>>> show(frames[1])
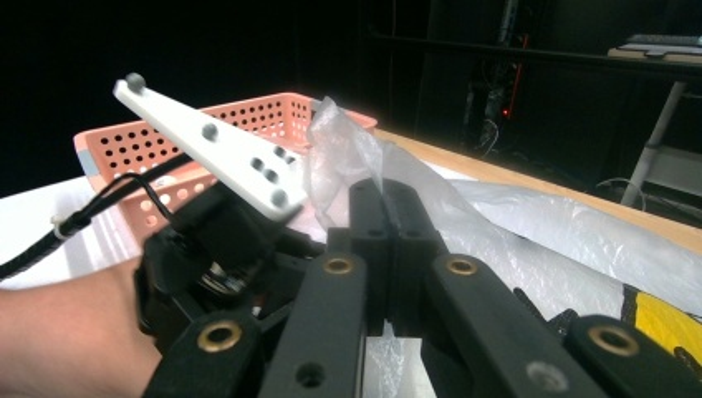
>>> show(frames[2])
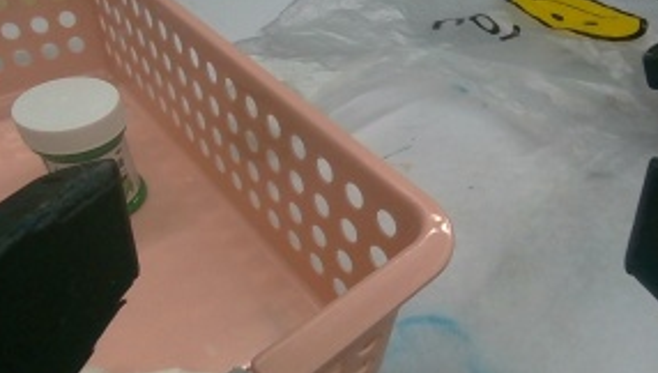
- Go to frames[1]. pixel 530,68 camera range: 1.72 meters
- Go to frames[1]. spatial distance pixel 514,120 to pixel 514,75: 0.22 meters
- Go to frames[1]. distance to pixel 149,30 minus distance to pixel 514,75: -0.89 meters
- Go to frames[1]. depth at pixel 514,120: 1.85 meters
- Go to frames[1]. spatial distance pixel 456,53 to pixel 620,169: 0.88 meters
